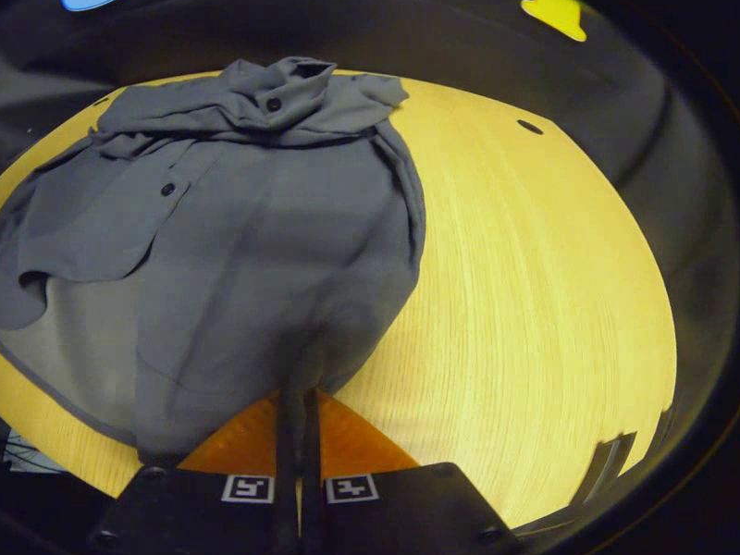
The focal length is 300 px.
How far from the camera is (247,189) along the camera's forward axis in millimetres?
220

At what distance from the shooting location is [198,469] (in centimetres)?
6.3

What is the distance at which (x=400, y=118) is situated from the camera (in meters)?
0.375

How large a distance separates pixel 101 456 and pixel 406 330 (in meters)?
0.206

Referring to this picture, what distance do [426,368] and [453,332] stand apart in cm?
3.2

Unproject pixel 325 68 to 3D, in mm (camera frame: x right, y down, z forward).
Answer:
(-29, -248, 239)

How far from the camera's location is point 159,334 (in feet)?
0.441

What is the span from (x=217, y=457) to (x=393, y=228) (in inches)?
7.57

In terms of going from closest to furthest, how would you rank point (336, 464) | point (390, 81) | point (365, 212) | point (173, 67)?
point (336, 464)
point (365, 212)
point (390, 81)
point (173, 67)

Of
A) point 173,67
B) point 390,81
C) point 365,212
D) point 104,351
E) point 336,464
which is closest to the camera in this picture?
point 336,464

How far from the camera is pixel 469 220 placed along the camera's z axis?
0.249m

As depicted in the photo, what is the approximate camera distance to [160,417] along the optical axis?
0.107 metres

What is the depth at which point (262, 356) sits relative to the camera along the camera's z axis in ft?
0.478

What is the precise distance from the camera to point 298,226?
0.202 meters

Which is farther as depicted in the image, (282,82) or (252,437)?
(282,82)

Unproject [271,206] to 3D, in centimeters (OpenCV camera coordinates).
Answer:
(-7.3, -6.2, 21.1)

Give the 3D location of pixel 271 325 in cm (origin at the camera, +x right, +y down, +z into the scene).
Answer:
(-5.4, 3.1, 15.7)

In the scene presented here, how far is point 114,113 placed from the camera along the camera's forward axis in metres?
0.215

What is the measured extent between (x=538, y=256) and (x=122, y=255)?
339 millimetres

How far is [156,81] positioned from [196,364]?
2.672 feet

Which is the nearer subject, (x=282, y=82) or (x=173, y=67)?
(x=282, y=82)

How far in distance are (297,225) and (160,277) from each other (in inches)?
4.09

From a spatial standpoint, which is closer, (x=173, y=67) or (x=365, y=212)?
(x=365, y=212)
